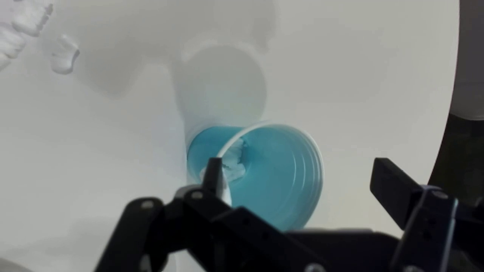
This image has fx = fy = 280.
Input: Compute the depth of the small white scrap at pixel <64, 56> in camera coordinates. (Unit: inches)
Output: The depth is 8.8in.
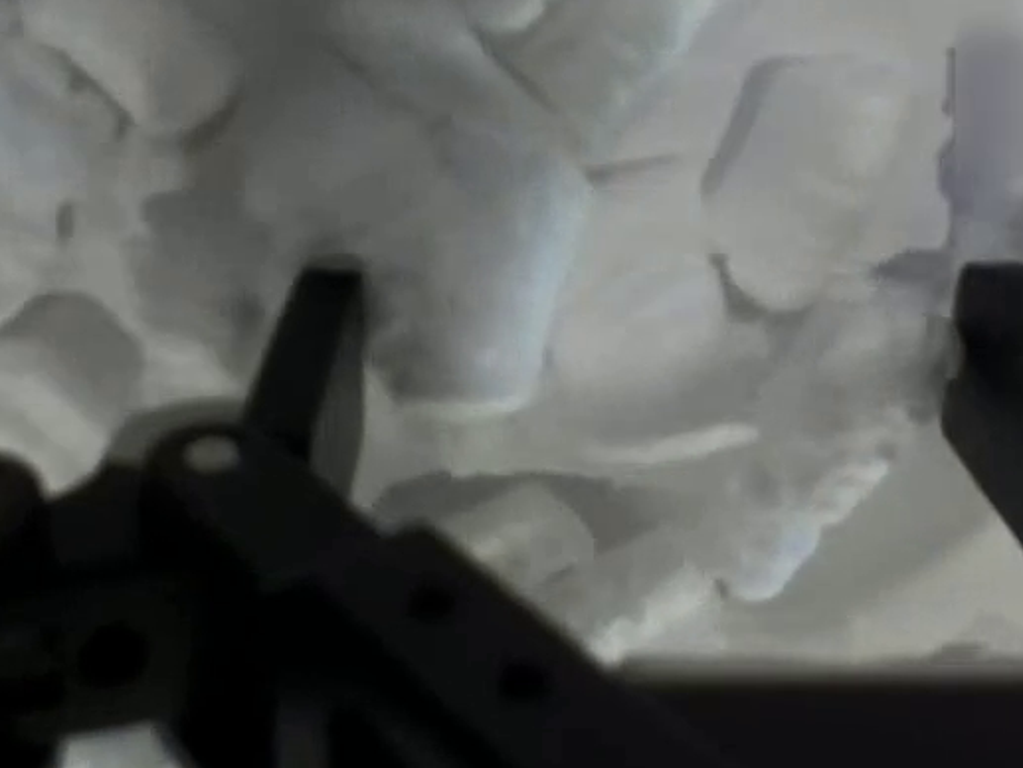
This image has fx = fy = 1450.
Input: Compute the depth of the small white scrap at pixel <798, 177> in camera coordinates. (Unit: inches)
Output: The depth is 6.5in.
